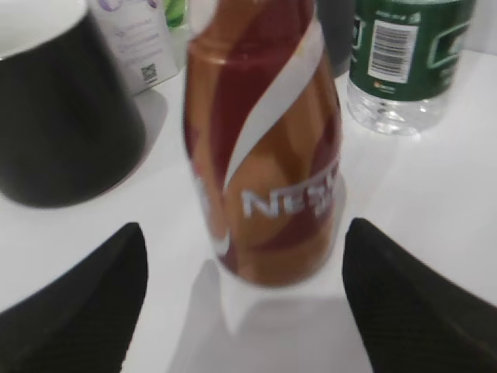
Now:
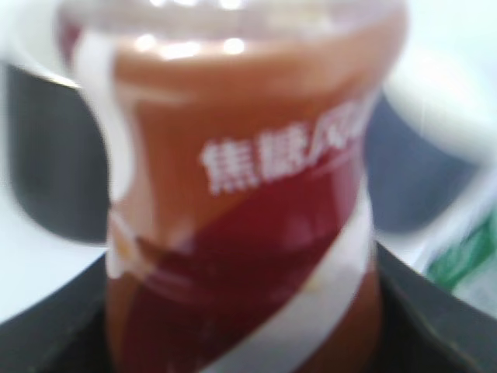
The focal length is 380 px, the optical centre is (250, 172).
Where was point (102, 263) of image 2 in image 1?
on the gripper
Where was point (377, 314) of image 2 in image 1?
on the gripper
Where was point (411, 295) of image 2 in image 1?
on the gripper
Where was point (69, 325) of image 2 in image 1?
on the gripper
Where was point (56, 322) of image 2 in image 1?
on the gripper
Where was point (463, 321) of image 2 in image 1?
on the gripper
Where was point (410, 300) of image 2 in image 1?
on the gripper
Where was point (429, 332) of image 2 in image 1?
on the gripper
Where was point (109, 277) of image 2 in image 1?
on the gripper
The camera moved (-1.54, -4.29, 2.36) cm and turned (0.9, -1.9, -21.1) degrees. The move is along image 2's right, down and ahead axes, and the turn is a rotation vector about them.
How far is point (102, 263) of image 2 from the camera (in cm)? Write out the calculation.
Match in image 1: it moves with the camera, so can't triangulate
Estimated depth ≈ 9.3 cm
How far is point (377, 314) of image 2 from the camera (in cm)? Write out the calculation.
Match in image 1: it moves with the camera, so can't triangulate
Estimated depth ≈ 8.2 cm
